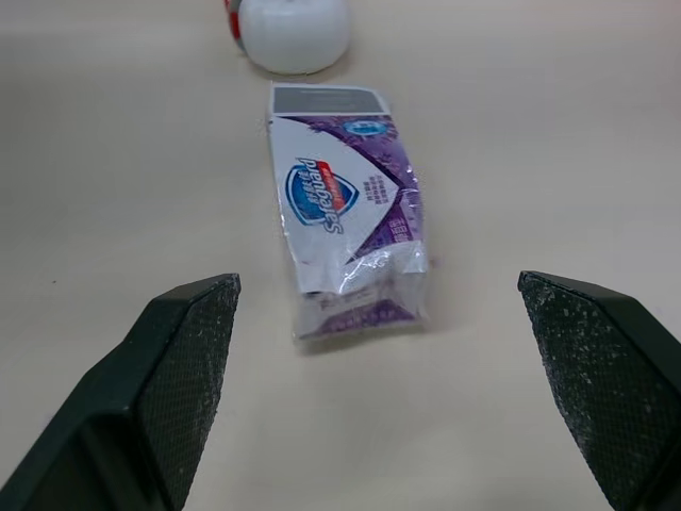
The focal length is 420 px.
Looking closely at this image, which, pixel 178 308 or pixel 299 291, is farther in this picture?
pixel 299 291

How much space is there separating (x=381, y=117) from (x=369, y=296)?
0.308ft

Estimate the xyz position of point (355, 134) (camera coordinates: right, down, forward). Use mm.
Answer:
(6, -55, 188)

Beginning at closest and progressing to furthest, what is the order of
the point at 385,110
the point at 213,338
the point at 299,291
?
the point at 213,338, the point at 299,291, the point at 385,110

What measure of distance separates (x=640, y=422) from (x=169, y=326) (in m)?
0.08

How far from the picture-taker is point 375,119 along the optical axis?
19.8 centimetres

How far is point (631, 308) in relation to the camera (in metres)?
0.07

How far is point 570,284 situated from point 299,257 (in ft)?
0.30

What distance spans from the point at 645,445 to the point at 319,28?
9.39 inches

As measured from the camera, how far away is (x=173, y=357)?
6.6 cm

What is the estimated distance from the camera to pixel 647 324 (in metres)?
0.07

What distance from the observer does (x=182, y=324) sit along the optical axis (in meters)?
0.07

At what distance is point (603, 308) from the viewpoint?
7.3 centimetres

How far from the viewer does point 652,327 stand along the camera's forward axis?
6.8cm

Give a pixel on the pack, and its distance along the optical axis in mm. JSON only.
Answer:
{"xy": [347, 207], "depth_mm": 164}

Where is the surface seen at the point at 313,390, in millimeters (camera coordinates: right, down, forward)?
(-11, 50, 153)

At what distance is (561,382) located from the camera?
86mm

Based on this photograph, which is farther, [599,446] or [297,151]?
[297,151]
